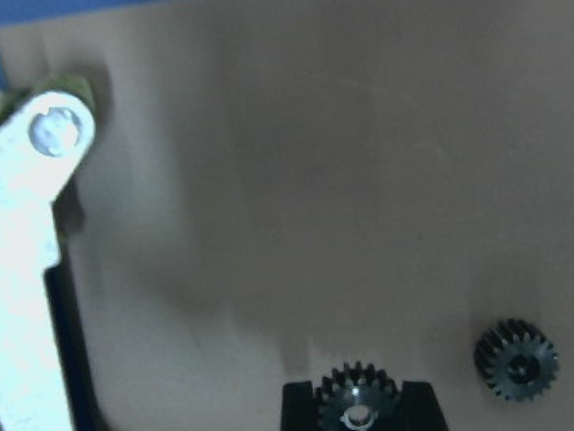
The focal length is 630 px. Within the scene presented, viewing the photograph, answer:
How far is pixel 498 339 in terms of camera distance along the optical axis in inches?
7.39

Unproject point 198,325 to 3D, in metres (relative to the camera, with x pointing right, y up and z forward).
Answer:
(-0.026, -0.033, 0.190)

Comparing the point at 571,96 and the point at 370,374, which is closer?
the point at 370,374

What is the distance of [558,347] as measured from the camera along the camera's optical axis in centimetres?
19.2

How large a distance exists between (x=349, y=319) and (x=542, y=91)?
0.09 meters

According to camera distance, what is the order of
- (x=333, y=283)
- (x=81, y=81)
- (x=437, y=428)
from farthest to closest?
(x=333, y=283) > (x=81, y=81) > (x=437, y=428)

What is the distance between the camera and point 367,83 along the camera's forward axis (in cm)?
17.3

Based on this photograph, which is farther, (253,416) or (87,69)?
(253,416)

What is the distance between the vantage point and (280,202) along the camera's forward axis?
0.18 meters

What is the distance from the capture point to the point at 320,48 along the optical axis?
0.17 meters

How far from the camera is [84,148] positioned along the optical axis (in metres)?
0.16

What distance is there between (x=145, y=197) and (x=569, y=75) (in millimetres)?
123

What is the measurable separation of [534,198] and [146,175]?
0.11 meters

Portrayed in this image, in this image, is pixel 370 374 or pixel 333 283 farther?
pixel 333 283

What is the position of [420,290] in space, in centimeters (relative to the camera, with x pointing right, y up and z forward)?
(4.0, -2.2, 18.8)

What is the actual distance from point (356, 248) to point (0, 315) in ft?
0.32

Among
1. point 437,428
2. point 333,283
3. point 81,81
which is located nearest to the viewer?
point 437,428

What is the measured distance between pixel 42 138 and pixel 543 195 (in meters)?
0.14

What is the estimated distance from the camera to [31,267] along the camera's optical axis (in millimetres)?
167

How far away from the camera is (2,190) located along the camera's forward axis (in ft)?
0.53

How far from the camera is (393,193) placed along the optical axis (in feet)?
0.59

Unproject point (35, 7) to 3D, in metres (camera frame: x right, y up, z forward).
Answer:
(-0.065, 0.054, 0.166)
